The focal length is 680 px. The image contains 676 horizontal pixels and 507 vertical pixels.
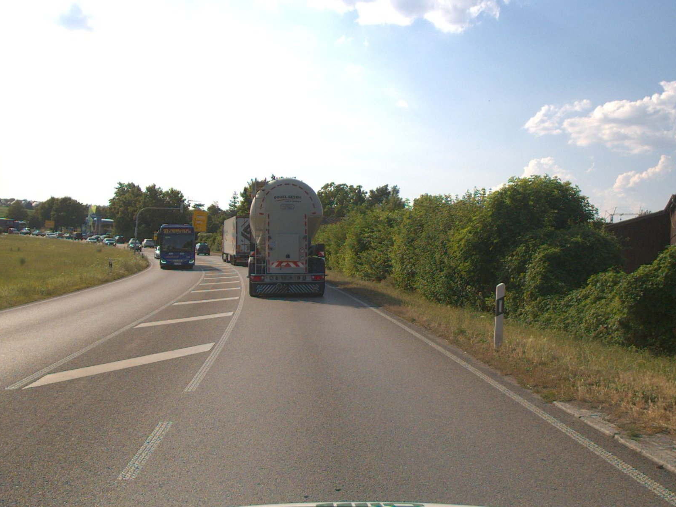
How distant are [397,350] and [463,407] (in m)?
3.86

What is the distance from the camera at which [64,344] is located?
11.0 metres

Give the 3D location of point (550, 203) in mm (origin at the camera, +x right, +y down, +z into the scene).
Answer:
(5625, -1262, 18109)

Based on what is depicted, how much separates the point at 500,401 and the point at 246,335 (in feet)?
20.2

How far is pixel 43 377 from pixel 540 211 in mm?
13492

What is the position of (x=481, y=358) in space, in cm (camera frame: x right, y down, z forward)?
(210, 147, 1003)

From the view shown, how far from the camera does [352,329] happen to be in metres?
13.5

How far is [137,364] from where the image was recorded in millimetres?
9110

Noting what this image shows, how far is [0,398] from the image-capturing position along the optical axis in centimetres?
708

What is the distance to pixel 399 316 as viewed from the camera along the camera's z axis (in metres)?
16.2

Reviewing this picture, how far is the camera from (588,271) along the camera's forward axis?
1559 cm

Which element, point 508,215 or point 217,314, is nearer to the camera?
point 217,314

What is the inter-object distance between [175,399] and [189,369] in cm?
184

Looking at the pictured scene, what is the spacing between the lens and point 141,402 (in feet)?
22.4

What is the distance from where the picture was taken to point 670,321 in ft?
37.2

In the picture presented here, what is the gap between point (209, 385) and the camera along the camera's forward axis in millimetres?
7742

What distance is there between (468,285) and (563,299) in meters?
4.36

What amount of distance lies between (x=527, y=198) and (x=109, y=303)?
11.8 meters

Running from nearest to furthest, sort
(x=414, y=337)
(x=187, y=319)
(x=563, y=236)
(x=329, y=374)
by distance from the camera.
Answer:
(x=329, y=374)
(x=414, y=337)
(x=187, y=319)
(x=563, y=236)

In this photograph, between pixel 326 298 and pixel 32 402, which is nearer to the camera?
pixel 32 402

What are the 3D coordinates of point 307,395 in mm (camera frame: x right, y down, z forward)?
(-323, 1449, 7313)

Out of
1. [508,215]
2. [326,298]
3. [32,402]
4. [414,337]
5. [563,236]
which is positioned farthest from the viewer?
[326,298]

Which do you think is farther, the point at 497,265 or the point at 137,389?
the point at 497,265
